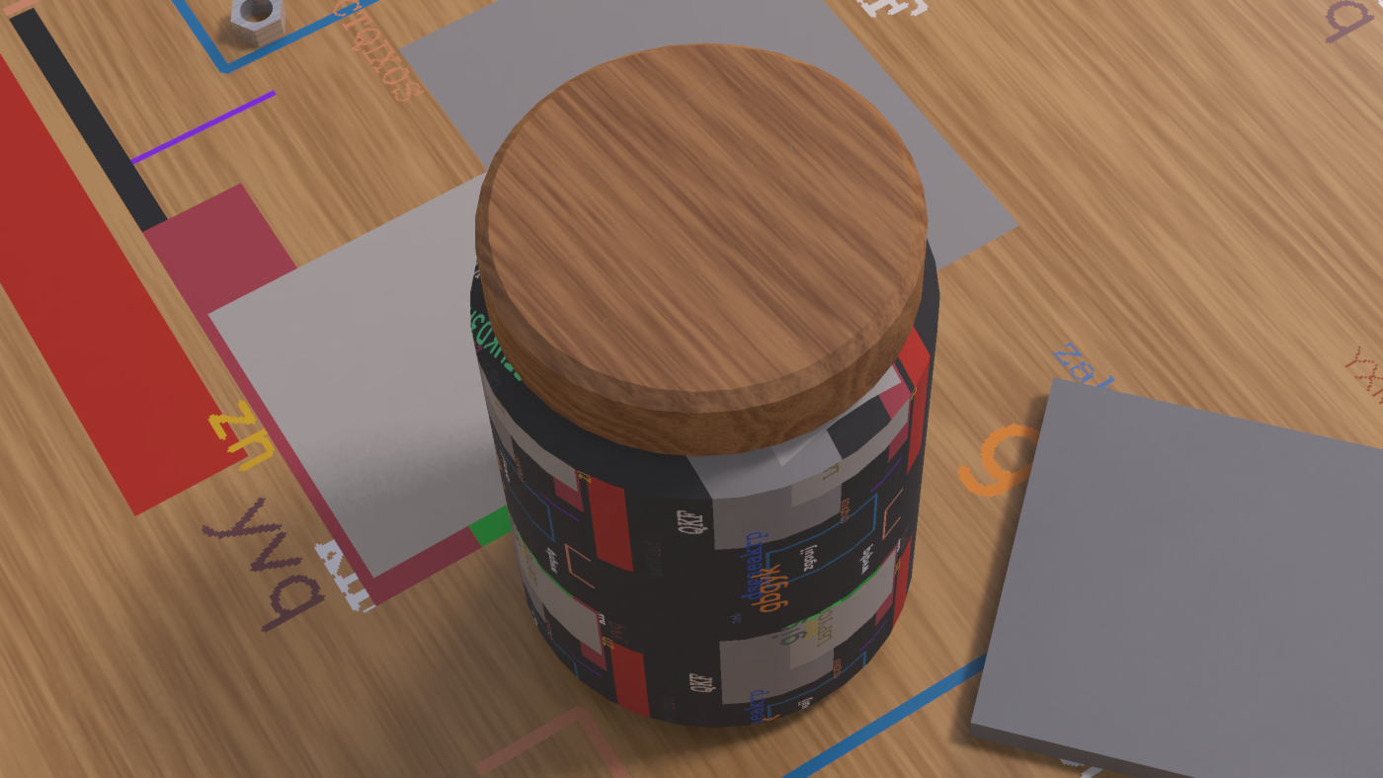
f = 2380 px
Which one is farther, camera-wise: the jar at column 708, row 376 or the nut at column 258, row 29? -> Between the nut at column 258, row 29 and the jar at column 708, row 376, the one that lies farther from the camera is the nut.
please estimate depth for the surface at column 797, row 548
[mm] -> In this image, the depth of the surface at column 797, row 548 is roughly 334 mm.
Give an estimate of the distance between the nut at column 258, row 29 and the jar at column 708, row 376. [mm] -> The 3D distance between the nut at column 258, row 29 and the jar at column 708, row 376 comes to 192 mm.
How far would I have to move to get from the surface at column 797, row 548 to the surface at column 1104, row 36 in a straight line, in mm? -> A straight line from the surface at column 797, row 548 to the surface at column 1104, row 36 would be 168 mm long.
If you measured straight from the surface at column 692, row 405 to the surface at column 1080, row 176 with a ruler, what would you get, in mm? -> The segment joining the surface at column 692, row 405 and the surface at column 1080, row 176 has a length of 163 mm.
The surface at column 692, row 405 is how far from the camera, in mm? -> The depth of the surface at column 692, row 405 is 303 mm.
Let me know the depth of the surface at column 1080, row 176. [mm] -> The distance from the camera to the surface at column 1080, row 176 is 443 mm.
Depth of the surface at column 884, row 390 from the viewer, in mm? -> The range from the camera to the surface at column 884, row 390 is 322 mm.
